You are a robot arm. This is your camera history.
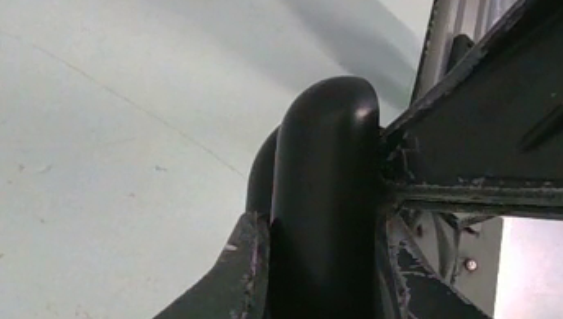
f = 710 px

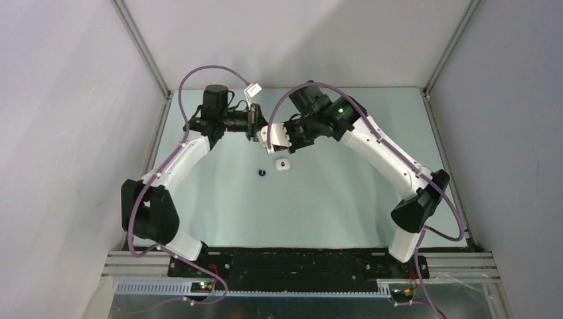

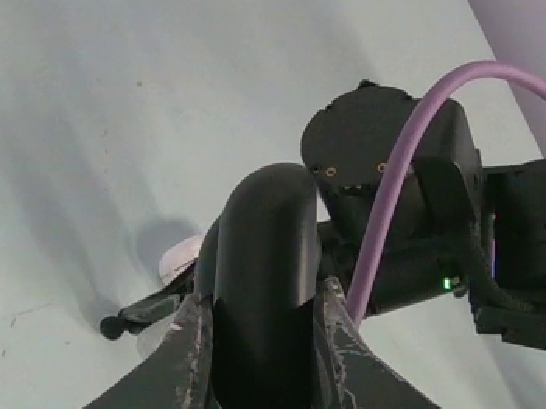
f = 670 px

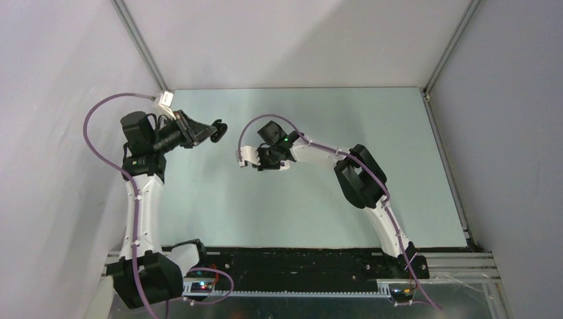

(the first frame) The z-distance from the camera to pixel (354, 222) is 13.8 cm.
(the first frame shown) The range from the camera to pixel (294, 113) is 15.1 cm.
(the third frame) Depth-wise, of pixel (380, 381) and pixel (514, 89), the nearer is pixel (380, 381).
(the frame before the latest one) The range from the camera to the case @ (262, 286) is 13.7 cm.
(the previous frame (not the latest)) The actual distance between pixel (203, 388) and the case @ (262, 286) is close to 4.6 cm.
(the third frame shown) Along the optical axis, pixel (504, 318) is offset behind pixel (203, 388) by 21.2 cm.
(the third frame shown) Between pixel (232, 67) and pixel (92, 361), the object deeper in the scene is pixel (232, 67).
